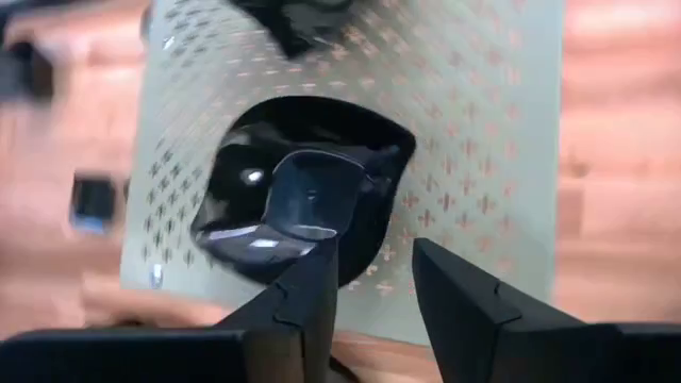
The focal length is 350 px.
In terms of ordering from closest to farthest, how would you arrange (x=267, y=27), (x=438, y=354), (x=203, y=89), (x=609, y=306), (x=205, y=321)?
(x=438, y=354)
(x=267, y=27)
(x=203, y=89)
(x=609, y=306)
(x=205, y=321)

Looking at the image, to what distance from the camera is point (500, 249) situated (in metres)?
0.14

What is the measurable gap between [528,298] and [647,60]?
29.0 centimetres

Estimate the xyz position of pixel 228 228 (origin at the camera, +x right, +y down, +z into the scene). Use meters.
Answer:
(-0.055, 0.017, 0.159)

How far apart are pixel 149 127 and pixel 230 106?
59 mm

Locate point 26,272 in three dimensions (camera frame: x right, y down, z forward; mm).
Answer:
(-440, 111, 467)

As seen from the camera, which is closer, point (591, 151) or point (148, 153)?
point (148, 153)

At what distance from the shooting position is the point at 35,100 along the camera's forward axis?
0.48 m

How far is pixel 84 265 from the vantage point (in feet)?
1.42

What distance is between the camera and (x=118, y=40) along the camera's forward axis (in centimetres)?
44.2

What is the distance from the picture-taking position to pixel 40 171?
1.552 ft

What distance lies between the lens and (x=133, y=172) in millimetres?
207

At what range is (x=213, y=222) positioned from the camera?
0.16 m

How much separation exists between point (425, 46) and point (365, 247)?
9.3cm

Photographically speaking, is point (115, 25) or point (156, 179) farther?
point (115, 25)

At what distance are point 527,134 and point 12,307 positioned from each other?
2.142ft

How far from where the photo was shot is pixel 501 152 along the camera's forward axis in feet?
0.46

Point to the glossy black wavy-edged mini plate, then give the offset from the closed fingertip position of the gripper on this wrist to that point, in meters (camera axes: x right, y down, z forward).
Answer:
[236,189], offset (-0.062, -0.020, 0.050)
